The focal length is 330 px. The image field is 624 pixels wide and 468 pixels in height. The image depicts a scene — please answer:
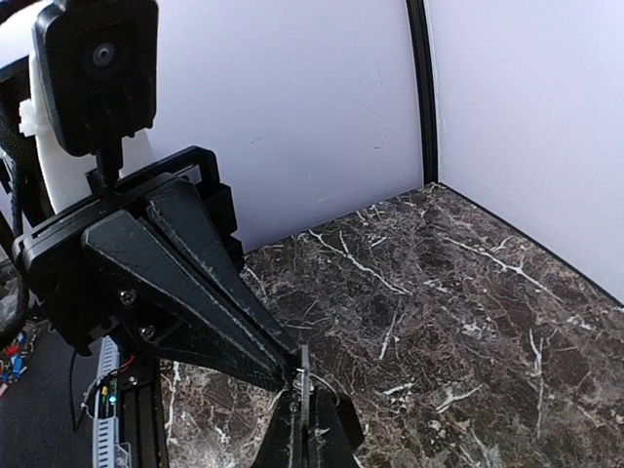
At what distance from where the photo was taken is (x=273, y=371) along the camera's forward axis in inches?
3.48

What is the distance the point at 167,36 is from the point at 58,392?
0.682 m

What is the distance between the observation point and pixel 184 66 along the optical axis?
21.38 inches

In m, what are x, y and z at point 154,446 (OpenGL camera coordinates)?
(-0.033, -0.047, -0.059)

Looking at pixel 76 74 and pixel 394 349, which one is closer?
pixel 76 74

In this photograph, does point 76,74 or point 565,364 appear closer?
point 76,74

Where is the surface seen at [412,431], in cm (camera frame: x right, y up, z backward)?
(3.2, -5.7, -8.2)

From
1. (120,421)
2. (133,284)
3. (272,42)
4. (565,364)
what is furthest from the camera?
(272,42)

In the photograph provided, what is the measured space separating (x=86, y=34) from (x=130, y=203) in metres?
0.062

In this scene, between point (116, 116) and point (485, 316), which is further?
point (485, 316)

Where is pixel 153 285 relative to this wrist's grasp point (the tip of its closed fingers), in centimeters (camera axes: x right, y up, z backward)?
(-4.6, 3.6, -0.2)

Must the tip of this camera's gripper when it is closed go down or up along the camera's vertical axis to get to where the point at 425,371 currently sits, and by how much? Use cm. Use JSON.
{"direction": "down", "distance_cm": 12.9}

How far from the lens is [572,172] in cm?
43.4

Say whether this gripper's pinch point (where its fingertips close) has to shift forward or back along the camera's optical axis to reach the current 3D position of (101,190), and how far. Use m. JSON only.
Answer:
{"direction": "forward", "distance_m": 0.026}

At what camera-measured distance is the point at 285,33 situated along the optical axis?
577mm

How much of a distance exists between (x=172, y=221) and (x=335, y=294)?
0.470 meters

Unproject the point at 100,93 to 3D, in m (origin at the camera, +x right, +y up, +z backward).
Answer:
(-0.060, 0.042, -0.081)

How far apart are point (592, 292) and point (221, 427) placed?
611 mm

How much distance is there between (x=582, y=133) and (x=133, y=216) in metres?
0.605

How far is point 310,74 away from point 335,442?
68.4 centimetres

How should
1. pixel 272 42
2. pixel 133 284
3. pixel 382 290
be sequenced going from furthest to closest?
pixel 272 42, pixel 382 290, pixel 133 284

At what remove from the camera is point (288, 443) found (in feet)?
0.216

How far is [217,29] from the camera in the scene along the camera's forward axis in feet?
1.741

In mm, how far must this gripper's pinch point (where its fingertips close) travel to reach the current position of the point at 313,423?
23

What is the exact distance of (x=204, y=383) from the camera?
448mm

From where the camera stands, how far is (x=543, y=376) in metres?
0.333

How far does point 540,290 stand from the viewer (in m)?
0.448
